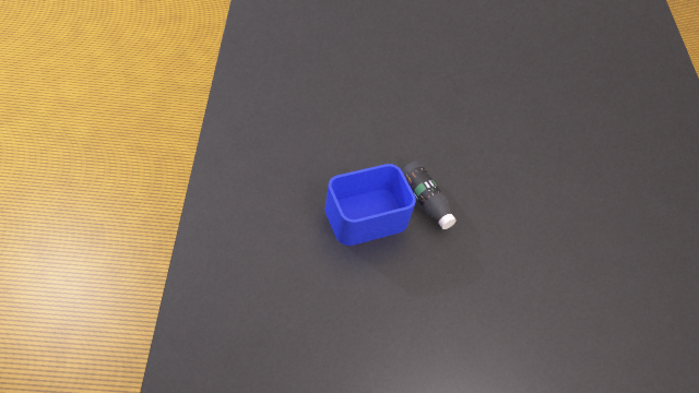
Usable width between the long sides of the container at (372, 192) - 9.5 cm
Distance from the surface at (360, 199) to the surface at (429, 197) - 13.2 cm
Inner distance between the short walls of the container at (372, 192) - 13.4 cm
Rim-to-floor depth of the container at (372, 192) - 7.3 cm
